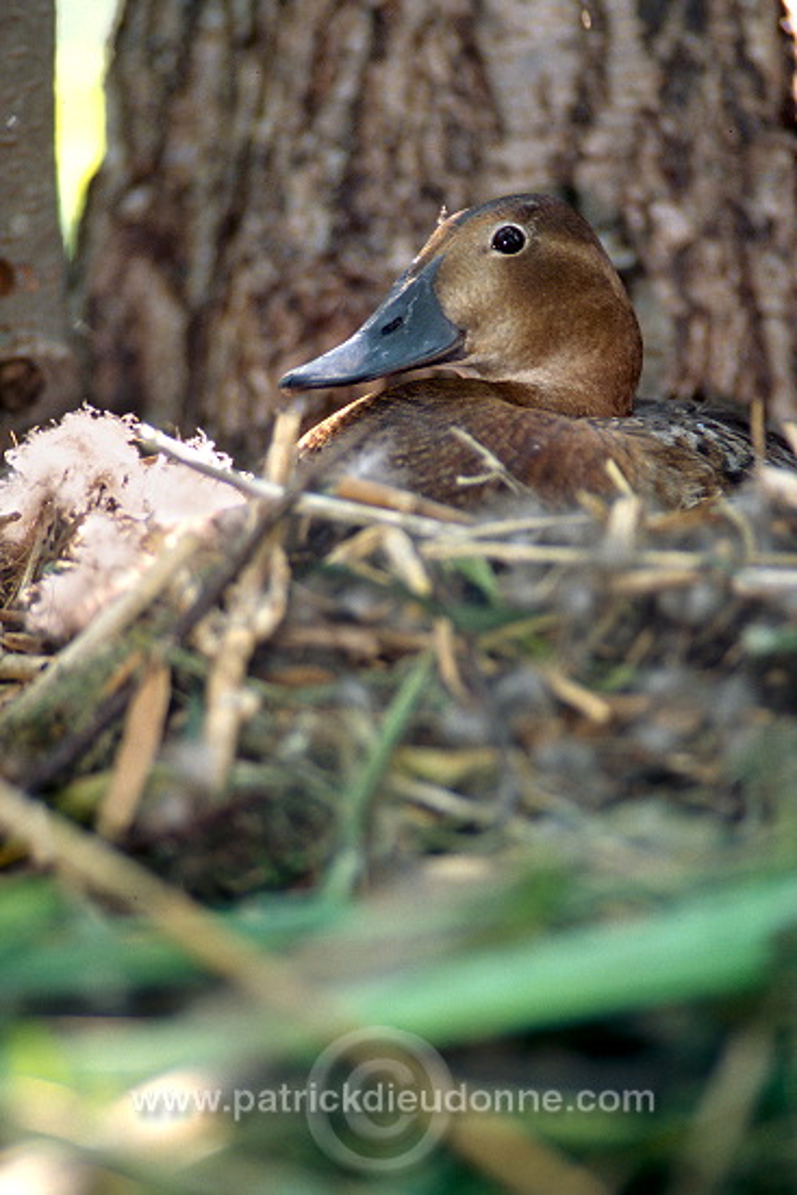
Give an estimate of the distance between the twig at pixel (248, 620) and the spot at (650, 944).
14.5 cm.
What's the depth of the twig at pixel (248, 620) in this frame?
52.1 cm.
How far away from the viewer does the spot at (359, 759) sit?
49.6 cm.
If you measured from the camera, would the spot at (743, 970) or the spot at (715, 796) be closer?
The spot at (743, 970).
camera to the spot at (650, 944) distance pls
42.6 cm.
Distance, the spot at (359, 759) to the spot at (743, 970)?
11.4 cm.
